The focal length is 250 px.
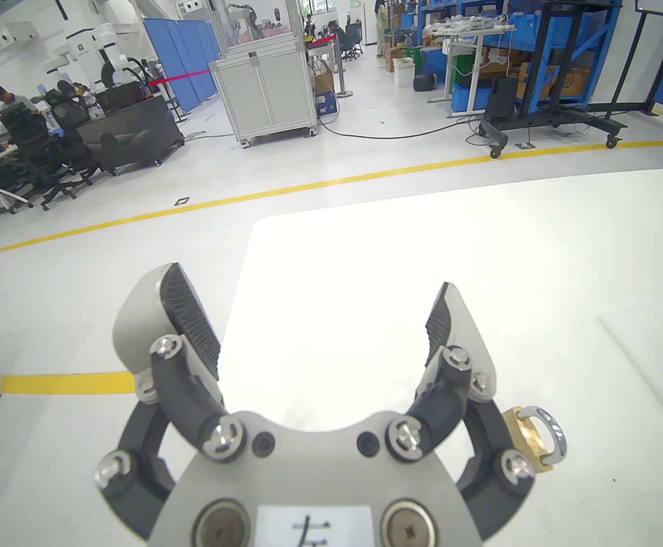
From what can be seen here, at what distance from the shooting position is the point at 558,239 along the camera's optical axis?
32.5 centimetres

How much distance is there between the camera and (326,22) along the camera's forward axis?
5.964 meters

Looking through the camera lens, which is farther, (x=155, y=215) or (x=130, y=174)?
(x=130, y=174)

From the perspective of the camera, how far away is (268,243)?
0.420 metres

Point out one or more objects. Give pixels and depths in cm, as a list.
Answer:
- padlock [532, 438]: 17.5 cm

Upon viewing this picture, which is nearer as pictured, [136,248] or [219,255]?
[219,255]

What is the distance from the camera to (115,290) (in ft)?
5.063

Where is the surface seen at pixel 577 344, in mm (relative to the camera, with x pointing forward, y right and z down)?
(232, 257, 71)

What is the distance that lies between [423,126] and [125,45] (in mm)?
6592

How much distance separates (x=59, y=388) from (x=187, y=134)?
4.172 m

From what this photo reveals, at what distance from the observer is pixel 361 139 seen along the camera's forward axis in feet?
8.393

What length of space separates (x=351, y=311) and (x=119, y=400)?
1.250m

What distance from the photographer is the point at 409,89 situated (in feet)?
11.949

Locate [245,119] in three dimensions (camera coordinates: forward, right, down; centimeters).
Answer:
(273.5, -86.8, -174.0)

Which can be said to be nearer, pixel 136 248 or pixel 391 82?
pixel 136 248

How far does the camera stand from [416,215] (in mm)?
409

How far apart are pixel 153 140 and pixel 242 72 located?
1530 millimetres

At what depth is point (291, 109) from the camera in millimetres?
2706
